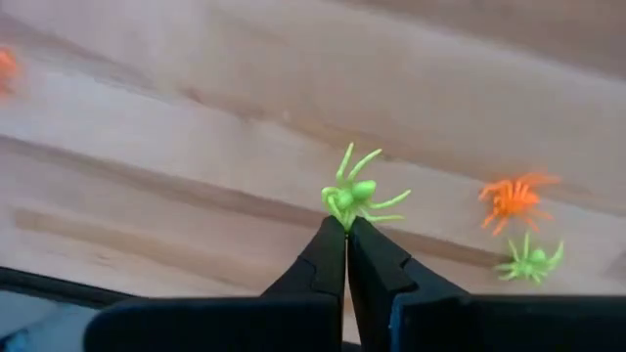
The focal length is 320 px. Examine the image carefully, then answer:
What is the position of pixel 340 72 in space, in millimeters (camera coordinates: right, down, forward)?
(9, -41, 125)

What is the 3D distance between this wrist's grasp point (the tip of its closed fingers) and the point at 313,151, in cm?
4.6

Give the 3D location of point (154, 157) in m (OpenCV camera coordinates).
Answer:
(-0.078, -0.009, 0.150)

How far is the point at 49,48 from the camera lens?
0.128m

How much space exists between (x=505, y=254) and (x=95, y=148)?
0.694 feet

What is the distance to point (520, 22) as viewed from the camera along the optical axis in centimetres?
11.1

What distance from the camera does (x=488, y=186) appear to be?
145 millimetres

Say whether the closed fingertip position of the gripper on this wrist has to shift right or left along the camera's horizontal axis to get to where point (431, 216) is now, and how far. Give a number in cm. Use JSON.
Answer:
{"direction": "right", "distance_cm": 4.5}

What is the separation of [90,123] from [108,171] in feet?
0.082

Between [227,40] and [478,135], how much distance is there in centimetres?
10.9

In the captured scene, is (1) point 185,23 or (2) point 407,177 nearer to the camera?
(1) point 185,23

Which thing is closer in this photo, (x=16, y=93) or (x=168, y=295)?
(x=16, y=93)

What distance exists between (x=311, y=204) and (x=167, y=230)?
0.082 m

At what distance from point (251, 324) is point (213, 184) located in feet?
0.423

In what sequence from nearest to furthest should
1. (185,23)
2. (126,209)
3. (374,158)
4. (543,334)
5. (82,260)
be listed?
(543,334) → (185,23) → (374,158) → (126,209) → (82,260)

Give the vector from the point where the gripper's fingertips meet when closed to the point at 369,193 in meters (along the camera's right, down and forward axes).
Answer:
(0.013, -0.011, 0.037)

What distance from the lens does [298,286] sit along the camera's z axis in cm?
6.1

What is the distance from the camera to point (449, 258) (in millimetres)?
168

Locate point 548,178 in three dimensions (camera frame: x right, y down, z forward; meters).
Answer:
(0.103, 0.001, 0.141)

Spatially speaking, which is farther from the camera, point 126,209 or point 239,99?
point 126,209

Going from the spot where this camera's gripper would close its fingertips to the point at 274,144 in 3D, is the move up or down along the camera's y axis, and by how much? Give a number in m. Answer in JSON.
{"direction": "up", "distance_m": 0.033}

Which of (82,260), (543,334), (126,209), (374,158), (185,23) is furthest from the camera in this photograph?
(82,260)

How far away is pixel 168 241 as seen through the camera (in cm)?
17.6

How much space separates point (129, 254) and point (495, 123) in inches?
7.99

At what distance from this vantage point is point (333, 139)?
13.9cm

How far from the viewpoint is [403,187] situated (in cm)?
14.8

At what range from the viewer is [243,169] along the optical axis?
0.150m
